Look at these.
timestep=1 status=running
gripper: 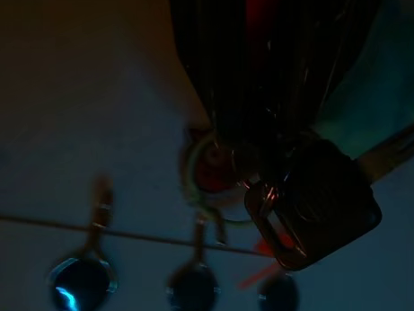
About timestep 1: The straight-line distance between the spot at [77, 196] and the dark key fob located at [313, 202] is 88 millimeters.
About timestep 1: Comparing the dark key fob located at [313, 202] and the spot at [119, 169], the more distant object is the spot at [119, 169].
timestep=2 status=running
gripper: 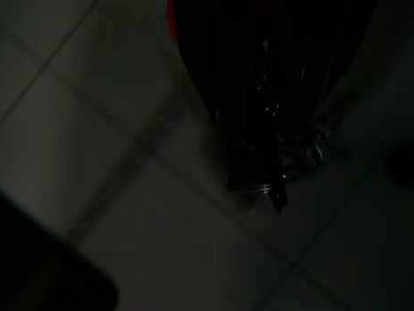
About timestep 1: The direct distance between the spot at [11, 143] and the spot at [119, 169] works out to 37 millimeters.
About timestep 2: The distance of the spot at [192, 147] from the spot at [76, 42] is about 297 millimeters.
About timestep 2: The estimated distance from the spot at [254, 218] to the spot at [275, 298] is 158 millimeters.
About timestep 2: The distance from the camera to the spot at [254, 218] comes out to 658 millimeters.
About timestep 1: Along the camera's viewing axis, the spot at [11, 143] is 127 millimeters out.
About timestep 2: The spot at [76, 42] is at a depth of 703 millimeters.
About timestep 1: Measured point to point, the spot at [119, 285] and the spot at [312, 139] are 94 millimeters apart.
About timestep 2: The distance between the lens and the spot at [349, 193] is 643 millimeters.
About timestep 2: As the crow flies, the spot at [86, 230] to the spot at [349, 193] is 502 millimeters.
